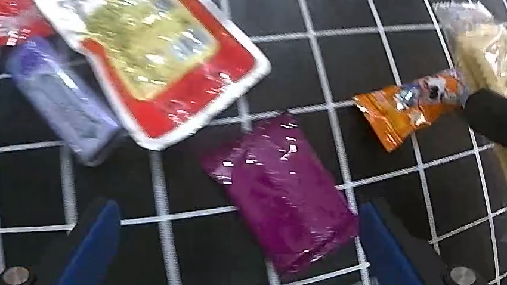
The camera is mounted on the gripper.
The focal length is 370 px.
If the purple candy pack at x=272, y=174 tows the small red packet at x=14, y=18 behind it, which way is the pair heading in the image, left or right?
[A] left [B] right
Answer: B
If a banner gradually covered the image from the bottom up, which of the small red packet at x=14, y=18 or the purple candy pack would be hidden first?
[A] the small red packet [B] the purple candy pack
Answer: B
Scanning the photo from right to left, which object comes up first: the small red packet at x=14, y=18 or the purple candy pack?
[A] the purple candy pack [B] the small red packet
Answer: A
